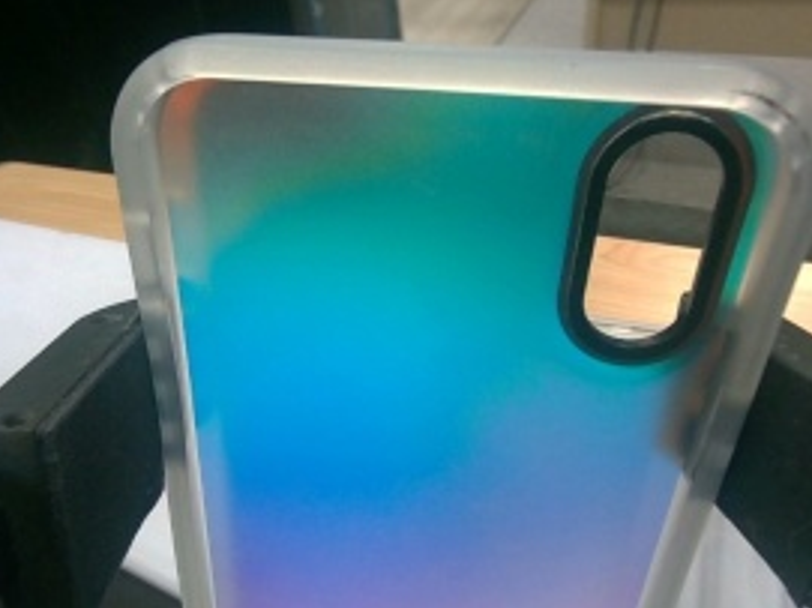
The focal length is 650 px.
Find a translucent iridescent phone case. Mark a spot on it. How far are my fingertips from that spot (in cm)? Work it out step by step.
Where the fingertips would meet: pixel (425, 385), depth ≈ 11.2 cm
Translucent iridescent phone case: pixel (447, 459), depth ≈ 9.0 cm
Forward = object depth − fingertip depth = 9.0 − 11.2 = -2.2 cm
Right of the fingertips ≈ 0.1 cm
Down from the fingertips ≈ 0.9 cm
Total distance = √(forward² + right² + down²) = √((-2.2)² + 0.1² + 0.9²) = 2.4 cm
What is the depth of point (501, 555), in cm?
9.7
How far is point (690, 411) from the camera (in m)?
0.083
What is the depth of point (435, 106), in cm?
7.0
